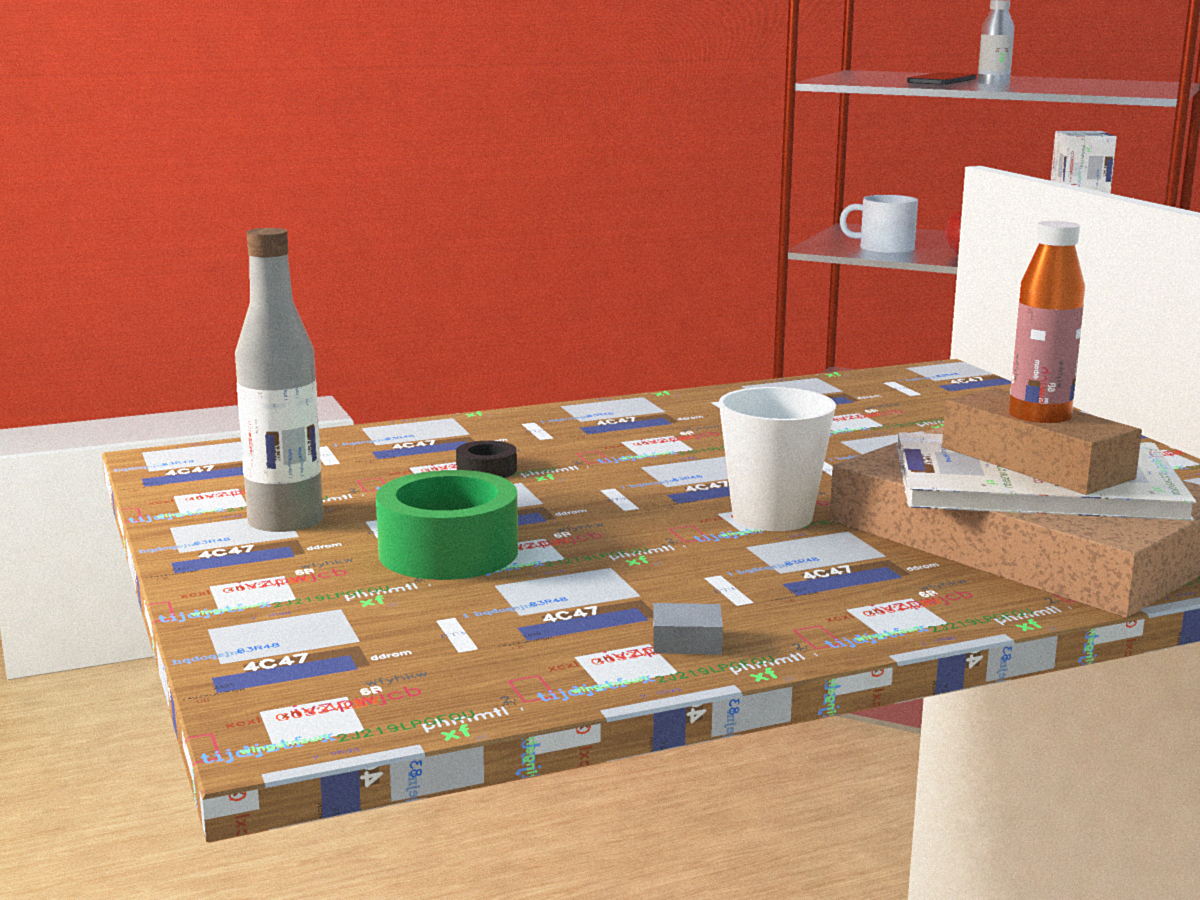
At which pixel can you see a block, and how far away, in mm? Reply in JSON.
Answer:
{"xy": [687, 628], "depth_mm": 978}

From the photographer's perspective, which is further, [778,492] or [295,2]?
[295,2]

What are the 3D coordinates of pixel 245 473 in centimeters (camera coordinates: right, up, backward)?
(-27.7, -1.8, -118.6)

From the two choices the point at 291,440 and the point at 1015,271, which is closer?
the point at 291,440

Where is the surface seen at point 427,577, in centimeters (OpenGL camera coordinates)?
(-12.5, -9.2, -109.8)

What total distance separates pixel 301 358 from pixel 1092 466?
0.589m

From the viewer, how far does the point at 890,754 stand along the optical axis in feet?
8.401

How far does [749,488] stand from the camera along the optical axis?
3.884 feet

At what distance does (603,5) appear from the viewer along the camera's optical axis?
3432 millimetres

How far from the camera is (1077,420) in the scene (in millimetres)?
1129

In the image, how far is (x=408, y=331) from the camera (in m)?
3.501

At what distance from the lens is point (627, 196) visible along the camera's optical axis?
358.9 cm

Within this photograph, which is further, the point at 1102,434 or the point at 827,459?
the point at 827,459

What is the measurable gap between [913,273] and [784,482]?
2874 mm

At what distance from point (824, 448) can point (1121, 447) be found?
0.219m

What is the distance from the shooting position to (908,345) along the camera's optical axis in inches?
156.95

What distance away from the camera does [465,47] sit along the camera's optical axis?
335.2 centimetres

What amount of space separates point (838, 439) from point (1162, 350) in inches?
12.06
